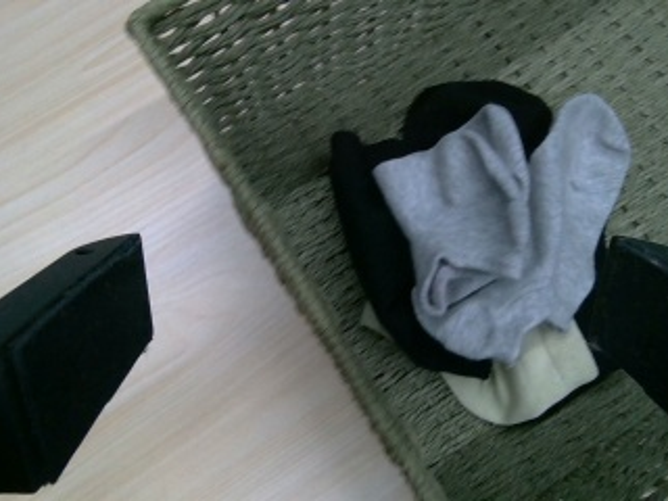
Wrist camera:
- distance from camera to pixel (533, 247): 21.3 centimeters
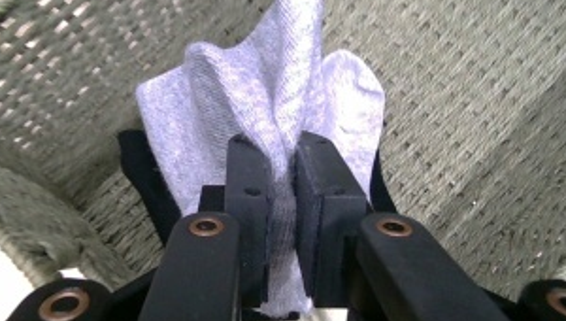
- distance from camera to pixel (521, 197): 27.9 centimeters
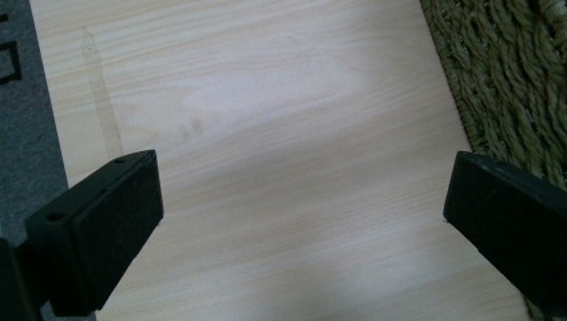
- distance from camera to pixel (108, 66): 18.4 centimeters
